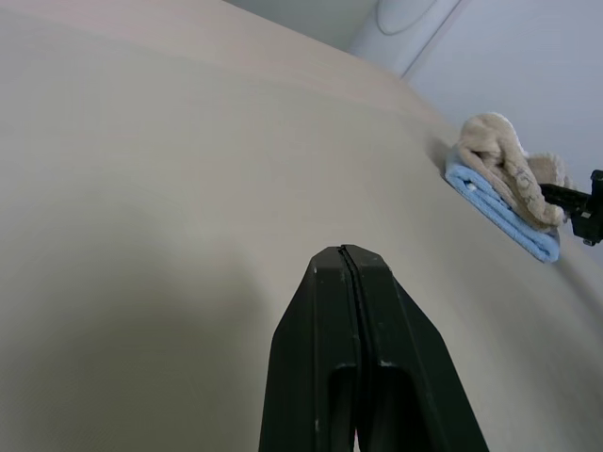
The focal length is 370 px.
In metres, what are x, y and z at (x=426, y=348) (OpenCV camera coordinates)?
(0.021, 0.020, 0.062)

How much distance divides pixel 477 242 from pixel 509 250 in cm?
6.4

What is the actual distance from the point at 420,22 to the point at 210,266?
2.848 ft

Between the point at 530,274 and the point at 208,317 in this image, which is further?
the point at 530,274

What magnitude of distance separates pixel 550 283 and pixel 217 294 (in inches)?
16.05

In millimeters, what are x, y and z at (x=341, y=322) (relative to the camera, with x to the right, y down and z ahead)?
(7, 17, 64)

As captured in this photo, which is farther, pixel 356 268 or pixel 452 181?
pixel 452 181

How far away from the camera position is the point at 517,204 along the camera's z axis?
1.398 feet

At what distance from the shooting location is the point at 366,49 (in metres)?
0.882

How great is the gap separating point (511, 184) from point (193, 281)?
0.404 m

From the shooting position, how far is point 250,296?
166 mm

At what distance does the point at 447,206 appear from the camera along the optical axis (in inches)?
15.49

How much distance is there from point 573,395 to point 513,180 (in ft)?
0.801

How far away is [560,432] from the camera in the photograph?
230mm

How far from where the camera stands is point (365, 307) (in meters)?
0.067

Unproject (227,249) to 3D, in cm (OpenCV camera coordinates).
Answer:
(-3.6, 1.1, 17.8)

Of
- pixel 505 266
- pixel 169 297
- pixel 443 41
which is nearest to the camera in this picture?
pixel 169 297

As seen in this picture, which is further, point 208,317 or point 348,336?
point 208,317

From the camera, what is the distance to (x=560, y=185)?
1.497ft

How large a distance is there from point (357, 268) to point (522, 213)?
16.77 inches

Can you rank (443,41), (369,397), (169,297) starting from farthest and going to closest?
(443,41)
(169,297)
(369,397)

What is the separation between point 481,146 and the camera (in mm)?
433

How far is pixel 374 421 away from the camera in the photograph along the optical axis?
64 mm
